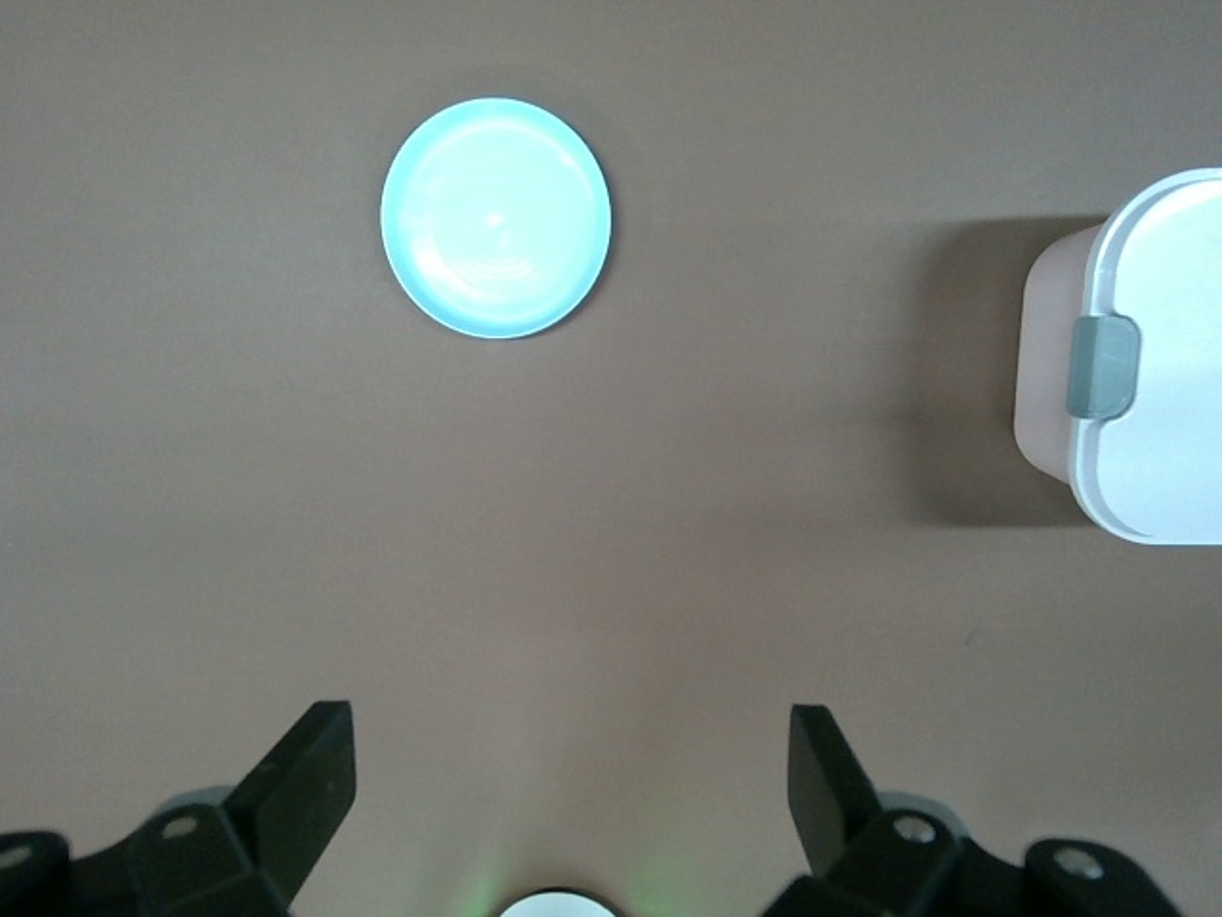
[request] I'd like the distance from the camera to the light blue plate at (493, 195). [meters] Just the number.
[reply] 0.598
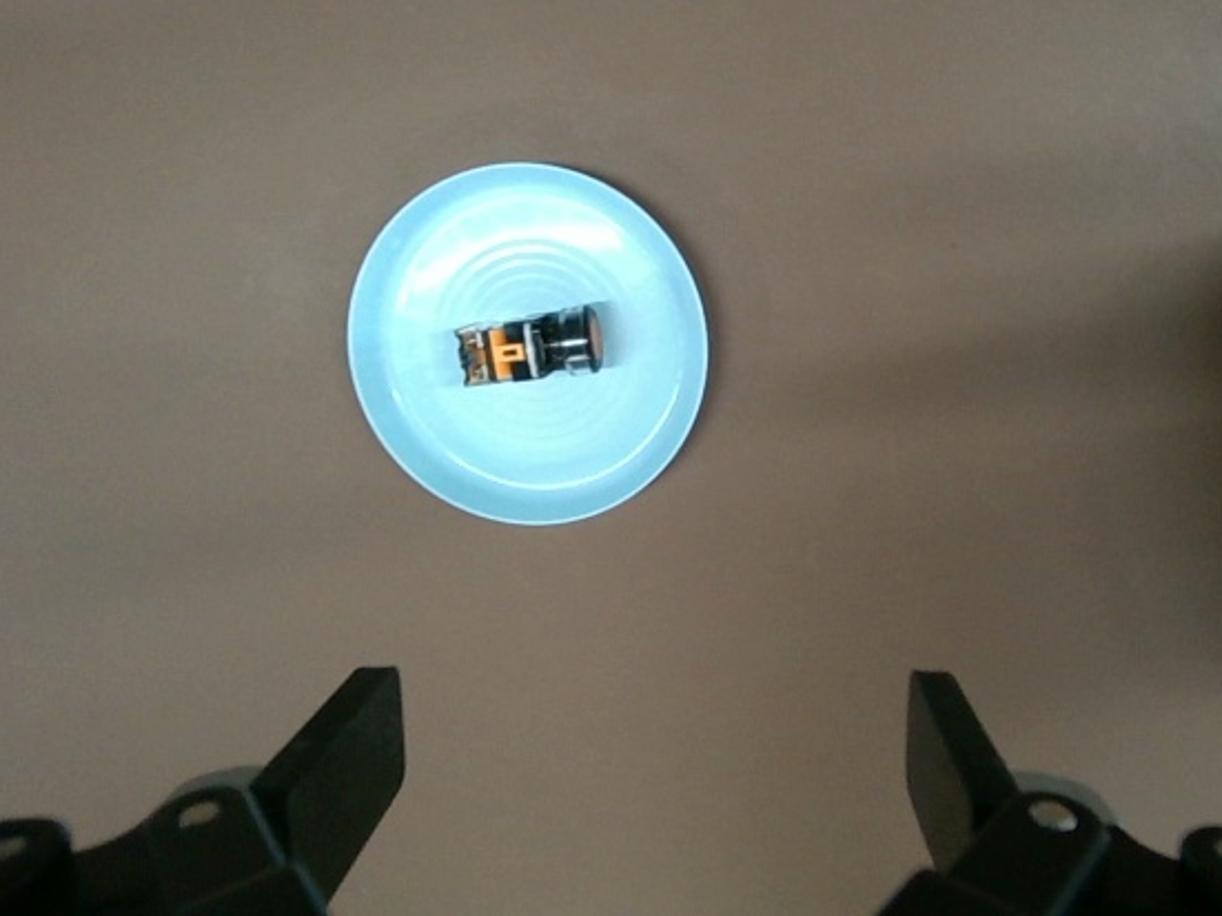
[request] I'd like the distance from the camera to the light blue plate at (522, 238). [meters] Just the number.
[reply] 0.437
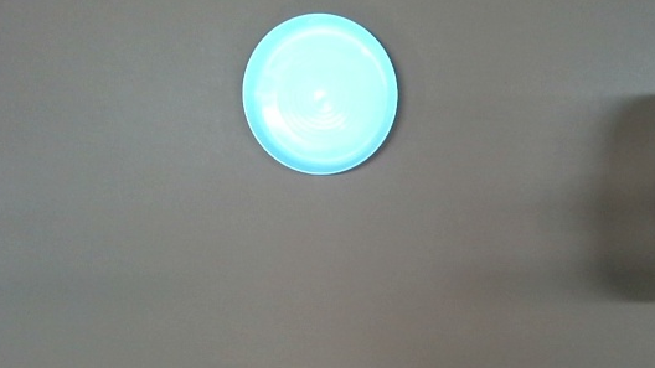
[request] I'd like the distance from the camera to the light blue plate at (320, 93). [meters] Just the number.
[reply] 0.579
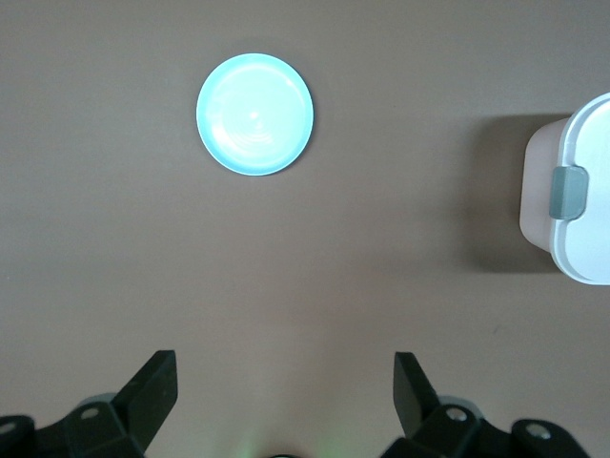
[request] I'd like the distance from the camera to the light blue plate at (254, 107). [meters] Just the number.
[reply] 0.588
